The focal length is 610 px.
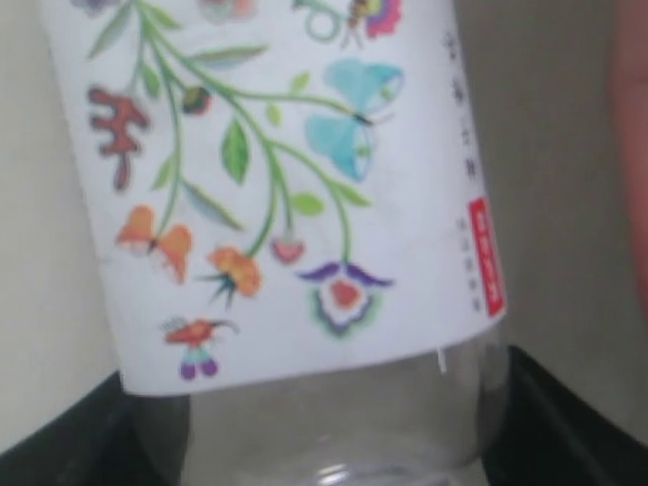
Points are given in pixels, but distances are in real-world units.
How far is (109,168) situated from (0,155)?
0.322 ft

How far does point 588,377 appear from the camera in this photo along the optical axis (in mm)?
139

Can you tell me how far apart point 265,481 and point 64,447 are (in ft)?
0.092

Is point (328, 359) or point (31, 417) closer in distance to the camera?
point (328, 359)

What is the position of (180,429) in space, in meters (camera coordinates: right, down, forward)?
(-0.021, 0.027, 0.090)

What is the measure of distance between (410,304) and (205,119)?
0.036 m

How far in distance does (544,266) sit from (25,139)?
0.131 metres

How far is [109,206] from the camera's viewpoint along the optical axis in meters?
0.082

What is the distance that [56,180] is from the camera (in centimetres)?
15.9

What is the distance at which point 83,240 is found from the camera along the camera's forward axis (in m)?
0.160

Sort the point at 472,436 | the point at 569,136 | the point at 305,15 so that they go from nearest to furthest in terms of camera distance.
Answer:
the point at 305,15 < the point at 472,436 < the point at 569,136

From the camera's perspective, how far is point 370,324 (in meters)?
0.080

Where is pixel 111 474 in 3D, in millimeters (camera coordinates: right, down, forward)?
(-28, 31, 84)

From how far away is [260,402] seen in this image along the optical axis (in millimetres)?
87

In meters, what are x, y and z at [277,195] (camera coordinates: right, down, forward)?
(-0.006, -0.006, 0.078)

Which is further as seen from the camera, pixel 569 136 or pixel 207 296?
pixel 569 136

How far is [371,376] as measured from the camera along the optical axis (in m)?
0.085

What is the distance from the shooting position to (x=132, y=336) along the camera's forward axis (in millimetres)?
85

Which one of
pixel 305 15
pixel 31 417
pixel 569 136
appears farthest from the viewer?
pixel 31 417

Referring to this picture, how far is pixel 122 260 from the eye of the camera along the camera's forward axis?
0.083m

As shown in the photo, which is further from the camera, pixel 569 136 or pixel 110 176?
pixel 569 136

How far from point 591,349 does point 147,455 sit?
96mm

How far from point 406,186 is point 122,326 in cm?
4.3
